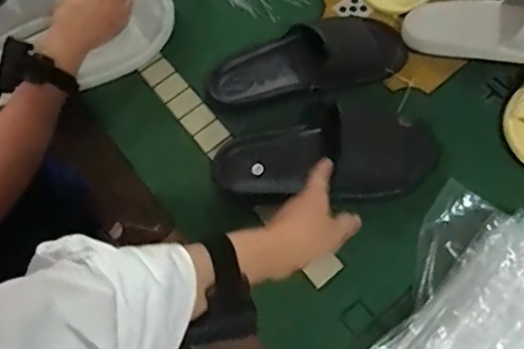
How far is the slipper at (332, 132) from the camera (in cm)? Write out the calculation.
Edges: (212, 160), (440, 152)
Physical size across the view: about 27.0 cm
Size in the image = sqrt((440 - 212)^2 + (160 - 152)^2) = 228 px
Focal length: about 580 px
Depth = focal length * physical size / size in the image = 580 * 27.0 / 228 = 68.7 cm
